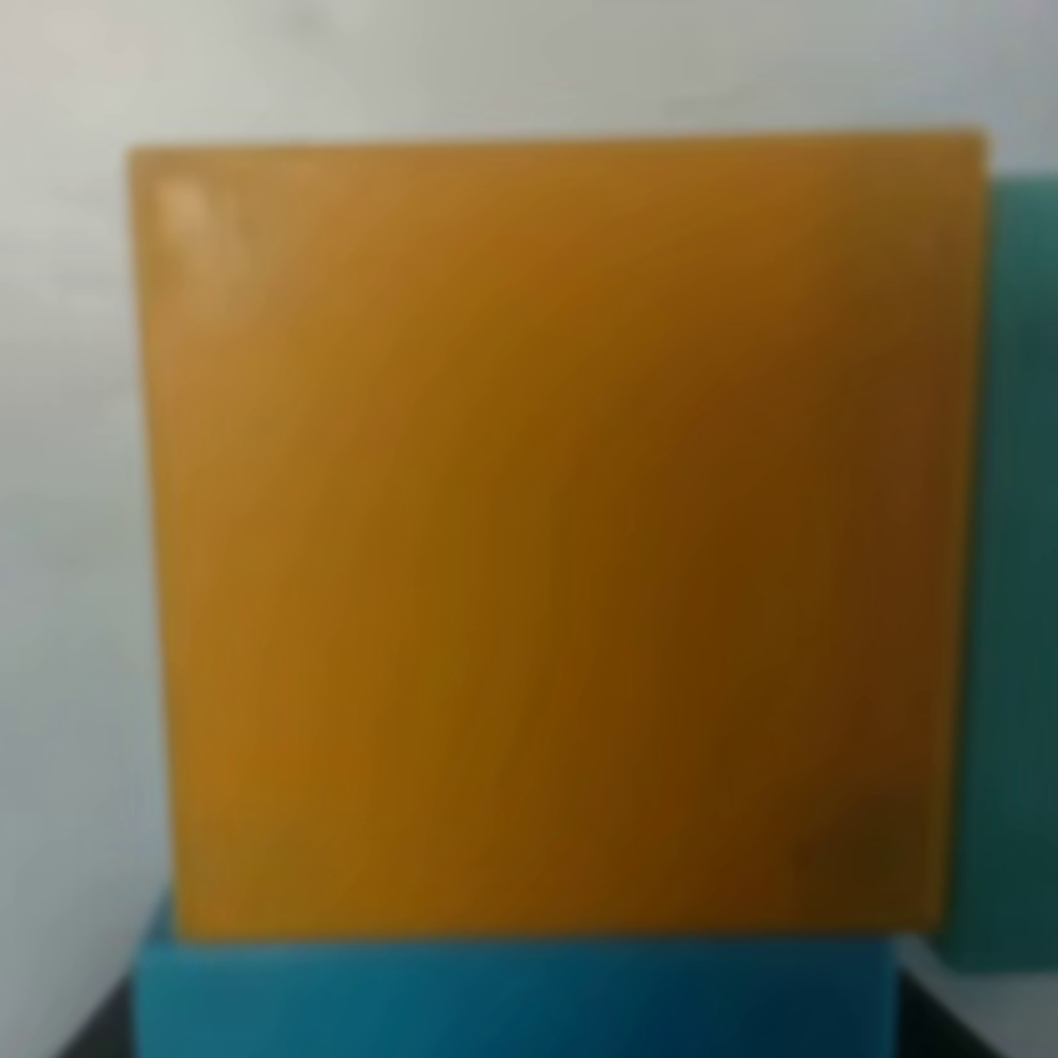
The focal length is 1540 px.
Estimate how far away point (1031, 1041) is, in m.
0.104
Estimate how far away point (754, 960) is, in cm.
9.1
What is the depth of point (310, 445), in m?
0.084
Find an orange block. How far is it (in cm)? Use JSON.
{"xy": [561, 450], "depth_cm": 8.4}
